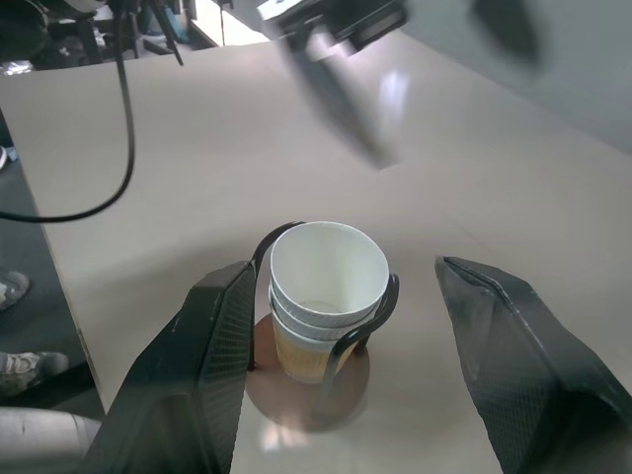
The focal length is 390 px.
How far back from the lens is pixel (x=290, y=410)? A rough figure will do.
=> 11 in
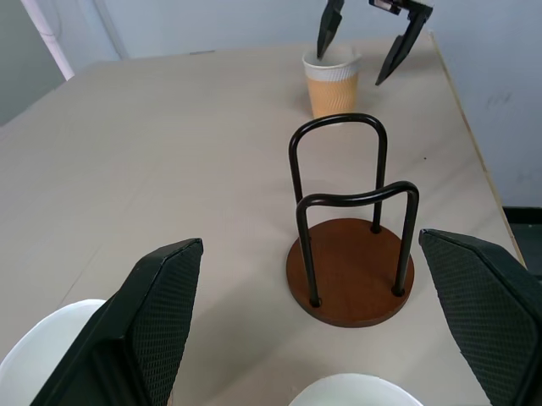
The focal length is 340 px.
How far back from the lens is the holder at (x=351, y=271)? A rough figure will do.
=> 10 in
